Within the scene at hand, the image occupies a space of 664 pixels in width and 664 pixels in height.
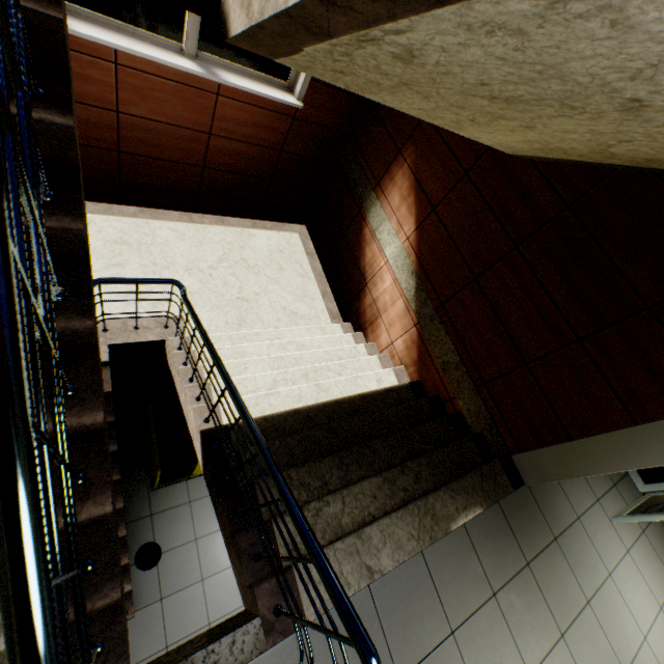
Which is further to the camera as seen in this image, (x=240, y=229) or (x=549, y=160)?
(x=240, y=229)

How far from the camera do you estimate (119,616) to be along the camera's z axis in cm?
134

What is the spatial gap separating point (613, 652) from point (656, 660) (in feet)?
1.89

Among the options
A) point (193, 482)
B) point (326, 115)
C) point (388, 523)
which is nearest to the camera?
point (388, 523)

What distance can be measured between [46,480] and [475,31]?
1.61 meters

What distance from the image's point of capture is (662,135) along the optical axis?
1.46 metres

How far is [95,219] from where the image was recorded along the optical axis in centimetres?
446

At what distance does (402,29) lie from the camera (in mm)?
1030

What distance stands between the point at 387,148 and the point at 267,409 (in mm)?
3678

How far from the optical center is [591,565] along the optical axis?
311cm

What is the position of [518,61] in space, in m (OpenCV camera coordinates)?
(0.60, -0.87, 1.07)

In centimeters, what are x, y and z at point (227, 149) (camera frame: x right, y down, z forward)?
(-142, -249, 454)

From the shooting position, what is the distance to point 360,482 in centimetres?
265

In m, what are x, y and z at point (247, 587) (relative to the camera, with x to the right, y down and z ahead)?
(-0.51, 1.53, 1.99)

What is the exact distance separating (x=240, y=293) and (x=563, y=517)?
4.67m

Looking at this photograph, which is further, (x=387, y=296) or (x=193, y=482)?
(x=193, y=482)

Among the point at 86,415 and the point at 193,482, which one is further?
the point at 193,482

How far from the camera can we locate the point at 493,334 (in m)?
3.41

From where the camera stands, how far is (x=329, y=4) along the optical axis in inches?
38.6

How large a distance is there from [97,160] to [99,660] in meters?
4.84

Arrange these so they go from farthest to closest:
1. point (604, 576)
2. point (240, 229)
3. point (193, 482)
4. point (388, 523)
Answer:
1. point (240, 229)
2. point (193, 482)
3. point (604, 576)
4. point (388, 523)

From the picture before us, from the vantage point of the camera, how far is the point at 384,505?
265 cm

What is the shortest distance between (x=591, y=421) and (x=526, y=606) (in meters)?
1.55
